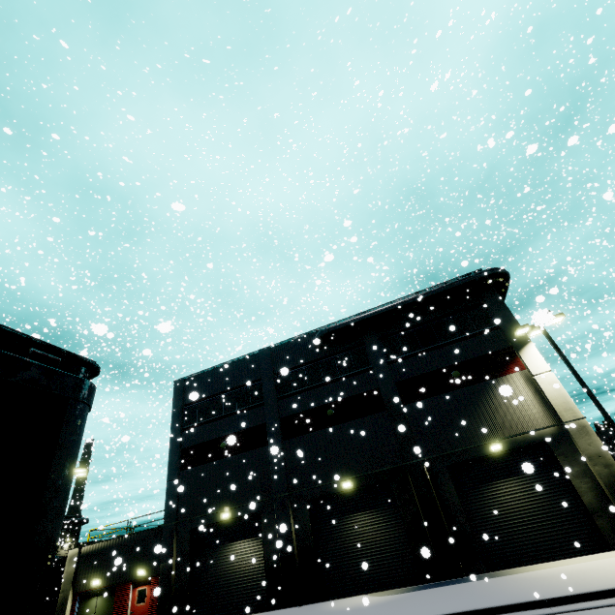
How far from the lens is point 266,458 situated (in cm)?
1991

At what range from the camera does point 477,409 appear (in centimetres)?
1701

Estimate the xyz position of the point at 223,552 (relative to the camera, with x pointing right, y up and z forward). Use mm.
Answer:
(-5008, -14738, 18375)

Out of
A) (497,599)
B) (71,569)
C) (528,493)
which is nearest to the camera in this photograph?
(497,599)

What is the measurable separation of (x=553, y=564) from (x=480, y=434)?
5.41m

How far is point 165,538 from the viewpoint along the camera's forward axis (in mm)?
19510

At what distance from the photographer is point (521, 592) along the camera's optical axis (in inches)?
401

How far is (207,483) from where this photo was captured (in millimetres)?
20513

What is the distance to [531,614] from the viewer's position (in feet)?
29.1

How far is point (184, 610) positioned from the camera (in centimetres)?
1728

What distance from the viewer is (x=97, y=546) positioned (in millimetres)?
21118

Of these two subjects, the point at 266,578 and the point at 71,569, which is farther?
the point at 71,569

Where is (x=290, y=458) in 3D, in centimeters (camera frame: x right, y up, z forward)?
(-108, -961, 1938)

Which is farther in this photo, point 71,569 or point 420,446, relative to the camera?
point 71,569

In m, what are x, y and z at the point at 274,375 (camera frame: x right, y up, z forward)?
(-2.41, -5.15, 22.81)

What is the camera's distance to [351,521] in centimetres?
1682

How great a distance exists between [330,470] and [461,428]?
7761mm

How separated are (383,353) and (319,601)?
1339 cm

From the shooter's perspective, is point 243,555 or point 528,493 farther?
point 243,555

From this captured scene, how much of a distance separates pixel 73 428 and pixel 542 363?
68.5 feet

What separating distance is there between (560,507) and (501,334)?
8701 mm

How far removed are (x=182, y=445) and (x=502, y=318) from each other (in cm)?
2335

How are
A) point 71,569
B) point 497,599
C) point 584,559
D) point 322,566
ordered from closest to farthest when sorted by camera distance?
point 497,599 → point 584,559 → point 322,566 → point 71,569
